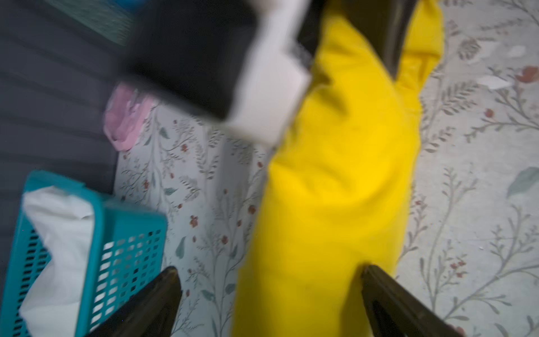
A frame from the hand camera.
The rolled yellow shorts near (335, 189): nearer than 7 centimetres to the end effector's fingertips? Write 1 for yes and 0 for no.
1
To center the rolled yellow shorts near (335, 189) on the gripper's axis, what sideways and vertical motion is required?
right 3.1 centimetres; up 3.9 centimetres
